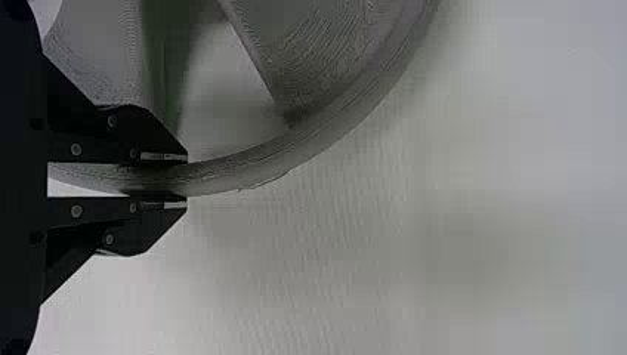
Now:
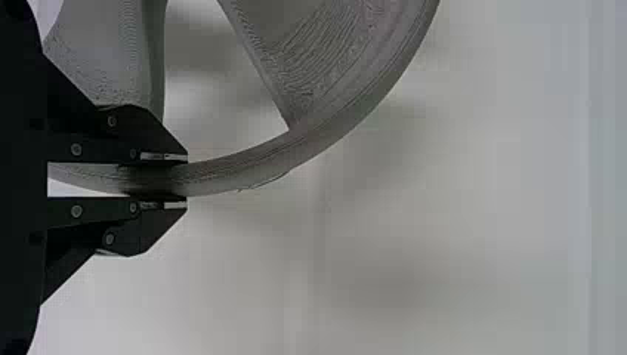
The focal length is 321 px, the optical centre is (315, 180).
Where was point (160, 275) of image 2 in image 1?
[206, 275]
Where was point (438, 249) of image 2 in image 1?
[608, 184]
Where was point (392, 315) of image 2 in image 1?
[549, 292]
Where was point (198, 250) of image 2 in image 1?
[252, 234]
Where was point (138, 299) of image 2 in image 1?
[183, 310]
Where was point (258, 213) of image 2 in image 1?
[325, 170]
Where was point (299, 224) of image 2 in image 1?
[388, 176]
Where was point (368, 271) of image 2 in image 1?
[502, 231]
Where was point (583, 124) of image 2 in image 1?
out of view
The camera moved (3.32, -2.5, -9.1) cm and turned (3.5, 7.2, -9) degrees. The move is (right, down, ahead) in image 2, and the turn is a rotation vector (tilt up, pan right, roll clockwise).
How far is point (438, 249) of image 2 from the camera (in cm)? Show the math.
Match in image 1: (608, 184)
Lens distortion: small
Without the rotation = (608, 184) rotated by (-3.5, -7.2, 9) degrees = (538, 241)
Disparity in x = 538 - 438 = 100 px
Pixels from centre = 538 - 315 = 223 px
Depth = (focal length * move right - pixels from centre * move ahead) / disparity = (321 * 3.32 - 223 * (-9.1)) / 100 = (1065.72 - (-2029.3)) / 100 = 3095.02 / 100 = 31.0 cm
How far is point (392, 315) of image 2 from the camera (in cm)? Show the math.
Match in image 1: (549, 292)
Lens distortion: small
Without the rotation = (549, 292) rotated by (-3.5, -7.2, 9) degrees = (477, 336)
Disparity in x = 477 - 392 = 85 px
Pixels from centre = 477 - 315 = 162 px
Depth = (focal length * move right - pixels from centre * move ahead) / disparity = (321 * 3.32 - 162 * (-9.1)) / 85 = (1065.72 - (-1474.2)) / 85 = 2539.92 / 85 = 29.9 cm
